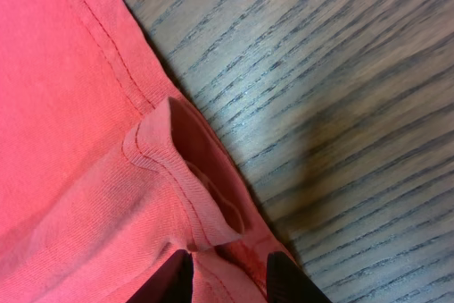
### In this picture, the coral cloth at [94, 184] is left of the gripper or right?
Left.

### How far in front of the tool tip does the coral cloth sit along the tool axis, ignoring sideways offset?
Approx. 0.018 meters.

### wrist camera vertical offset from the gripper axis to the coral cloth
Up 0.020 meters.

